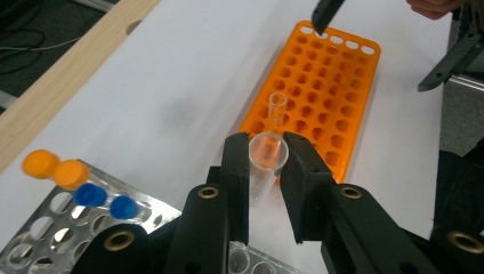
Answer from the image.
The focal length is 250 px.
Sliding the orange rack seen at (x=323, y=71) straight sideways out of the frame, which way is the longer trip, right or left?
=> left
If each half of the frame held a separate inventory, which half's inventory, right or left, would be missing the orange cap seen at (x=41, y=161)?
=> right
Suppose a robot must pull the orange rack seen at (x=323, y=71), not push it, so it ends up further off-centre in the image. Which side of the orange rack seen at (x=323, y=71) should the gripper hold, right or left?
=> right
